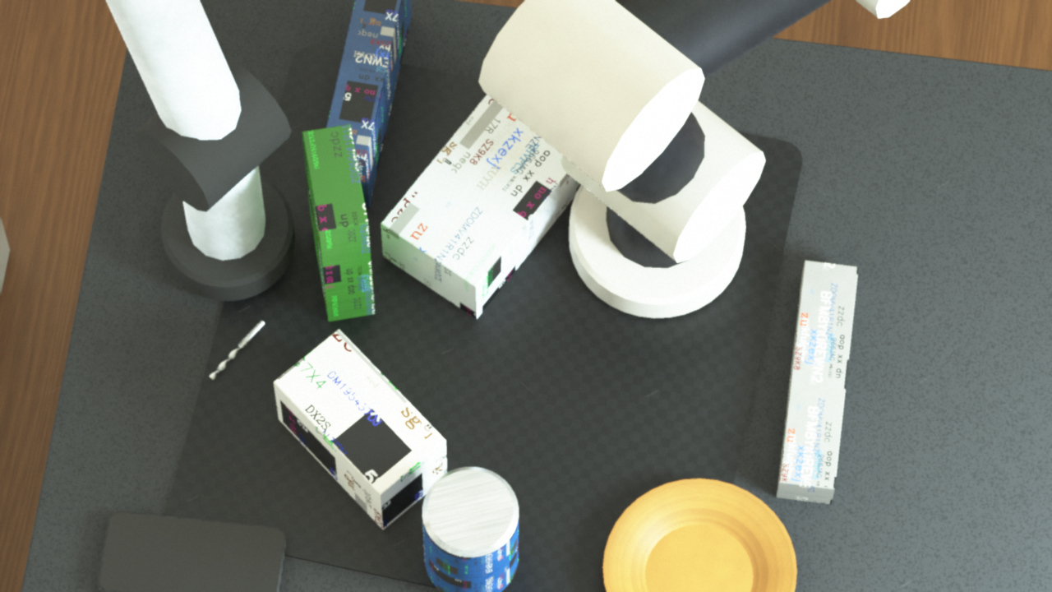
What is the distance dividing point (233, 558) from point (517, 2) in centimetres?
111.5

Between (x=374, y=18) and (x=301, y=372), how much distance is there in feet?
1.028

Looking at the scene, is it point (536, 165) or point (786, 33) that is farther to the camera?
point (786, 33)

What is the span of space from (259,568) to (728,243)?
1.519 feet

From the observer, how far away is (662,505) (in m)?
3.014

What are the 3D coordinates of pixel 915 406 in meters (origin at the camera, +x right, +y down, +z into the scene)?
(0.315, 0.089, 3.067)

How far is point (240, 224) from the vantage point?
9.925 ft

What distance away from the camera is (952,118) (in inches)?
124.95

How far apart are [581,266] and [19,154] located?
988 mm

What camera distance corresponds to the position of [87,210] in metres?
3.863

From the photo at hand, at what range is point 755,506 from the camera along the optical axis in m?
3.011

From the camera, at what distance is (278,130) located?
9.601ft

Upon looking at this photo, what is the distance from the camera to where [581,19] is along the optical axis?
2.671m

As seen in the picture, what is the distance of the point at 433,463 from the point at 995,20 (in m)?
1.199

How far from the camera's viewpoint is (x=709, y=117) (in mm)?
2965

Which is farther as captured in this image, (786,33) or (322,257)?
(786,33)

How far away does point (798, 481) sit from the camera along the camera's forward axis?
300.3 centimetres

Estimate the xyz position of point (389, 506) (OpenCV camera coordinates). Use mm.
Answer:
(-107, 165, 2986)

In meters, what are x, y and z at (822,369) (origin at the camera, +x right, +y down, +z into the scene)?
(0.237, 0.059, 3.042)

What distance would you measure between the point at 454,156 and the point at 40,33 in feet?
3.232
